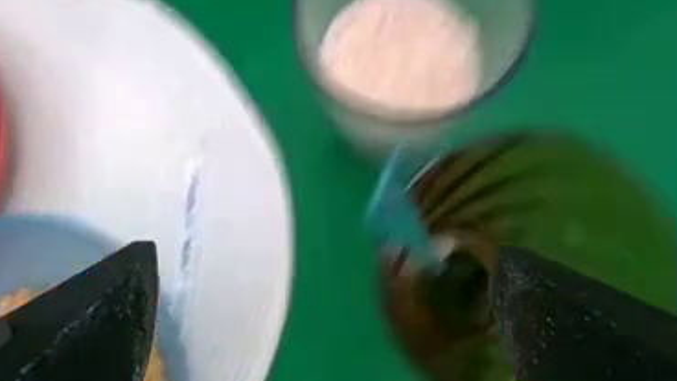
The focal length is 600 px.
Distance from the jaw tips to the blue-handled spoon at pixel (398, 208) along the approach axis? The blue-handled spoon at pixel (398, 208): 7.0 cm.
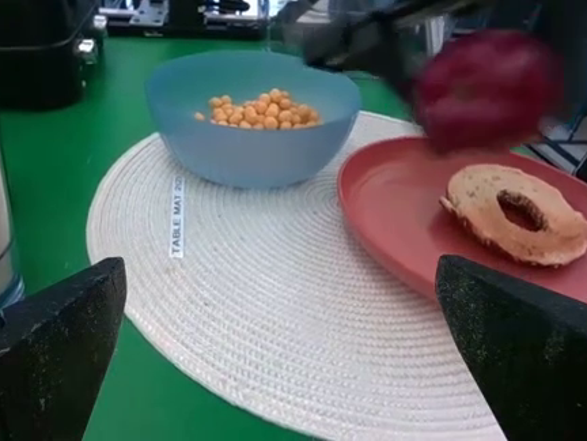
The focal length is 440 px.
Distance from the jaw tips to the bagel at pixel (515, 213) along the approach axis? The bagel at pixel (515, 213): 20.5 cm.
